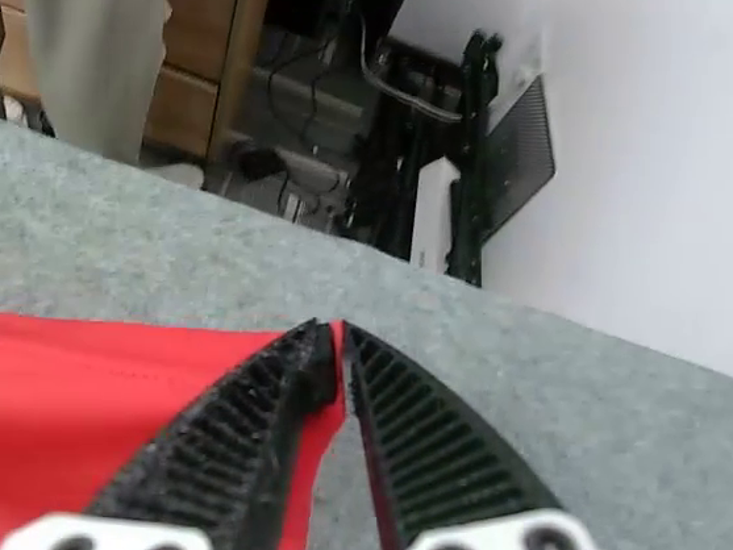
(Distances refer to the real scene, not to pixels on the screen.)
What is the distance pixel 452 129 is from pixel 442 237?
33.8cm

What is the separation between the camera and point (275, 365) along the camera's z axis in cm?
11.9

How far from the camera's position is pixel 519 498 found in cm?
8.6

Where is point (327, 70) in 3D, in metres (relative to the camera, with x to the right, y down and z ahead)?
(-0.100, -0.517, 1.511)

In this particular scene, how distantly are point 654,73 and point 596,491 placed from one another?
2.196ft

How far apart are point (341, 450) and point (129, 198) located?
0.644ft

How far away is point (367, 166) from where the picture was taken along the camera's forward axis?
53.21 inches

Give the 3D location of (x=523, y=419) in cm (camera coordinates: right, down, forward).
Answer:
(9.8, 9.0, 37.6)

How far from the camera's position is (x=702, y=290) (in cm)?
66.7

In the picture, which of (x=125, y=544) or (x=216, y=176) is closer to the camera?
(x=125, y=544)

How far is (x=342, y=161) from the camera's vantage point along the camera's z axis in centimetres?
140.6

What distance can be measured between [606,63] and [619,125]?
0.14 meters

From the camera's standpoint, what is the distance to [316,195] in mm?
1348

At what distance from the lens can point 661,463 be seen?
39.7cm

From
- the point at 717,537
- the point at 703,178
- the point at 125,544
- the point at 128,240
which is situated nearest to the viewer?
the point at 125,544

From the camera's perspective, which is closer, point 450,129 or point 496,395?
point 496,395

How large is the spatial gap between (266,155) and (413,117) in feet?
1.18

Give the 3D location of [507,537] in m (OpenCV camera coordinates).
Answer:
(0.018, 0.033, 0.076)

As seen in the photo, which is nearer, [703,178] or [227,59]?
[703,178]

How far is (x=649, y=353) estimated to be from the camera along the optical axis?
44.4 cm

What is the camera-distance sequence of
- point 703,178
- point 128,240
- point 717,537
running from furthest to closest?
point 703,178, point 717,537, point 128,240

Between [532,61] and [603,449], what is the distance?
98.8 cm

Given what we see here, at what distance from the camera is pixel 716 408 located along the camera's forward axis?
43.9cm
